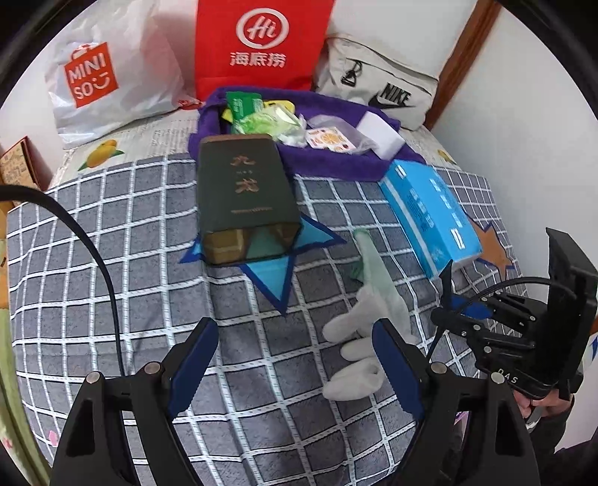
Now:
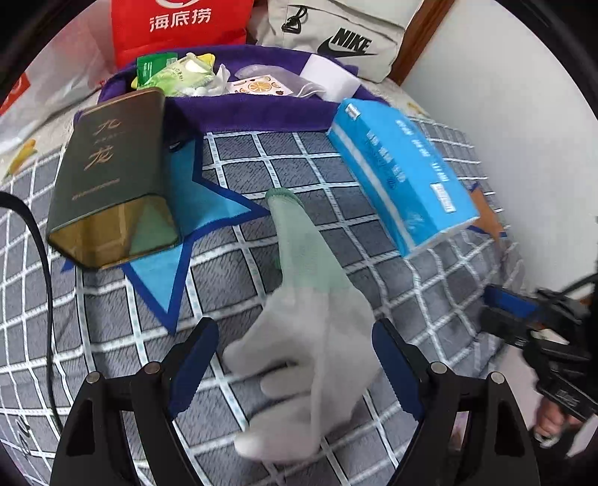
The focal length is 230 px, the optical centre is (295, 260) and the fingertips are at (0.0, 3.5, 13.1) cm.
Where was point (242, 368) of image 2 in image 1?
[333, 339]
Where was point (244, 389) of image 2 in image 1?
[329, 354]
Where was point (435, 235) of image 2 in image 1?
[450, 264]
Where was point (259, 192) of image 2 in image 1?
[338, 226]
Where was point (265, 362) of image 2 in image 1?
[345, 335]
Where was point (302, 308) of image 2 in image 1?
[374, 305]
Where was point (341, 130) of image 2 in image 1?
[390, 183]
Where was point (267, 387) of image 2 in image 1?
[345, 353]
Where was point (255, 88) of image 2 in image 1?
[326, 139]
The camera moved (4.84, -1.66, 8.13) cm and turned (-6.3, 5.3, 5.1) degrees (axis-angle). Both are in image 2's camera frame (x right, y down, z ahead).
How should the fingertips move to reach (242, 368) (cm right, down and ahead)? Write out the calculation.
In image 1: (333, 339)
Lens distortion: too large to triangulate
Depth by eye: about 11.8 cm
Right of the camera: about -3.0 cm
Down from the camera: about 6.1 cm
Offset = (right, down, depth) - fingertips = (-3.0, 6.1, 11.8) - (0.0, 3.5, 13.1) = (-3.0, 2.6, -1.3) cm
Is that point where the fingertips would close? no
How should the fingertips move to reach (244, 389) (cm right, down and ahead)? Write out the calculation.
In image 1: (329, 354)
Lens distortion: too large to triangulate
Depth by eye: about 11.9 cm
Right of the camera: about -3.0 cm
Down from the camera: about 7.7 cm
Offset = (right, down, depth) - fingertips = (-3.0, 7.7, 11.9) - (0.0, 3.5, 13.1) = (-3.0, 4.2, -1.2) cm
Is that point where the fingertips would close? no
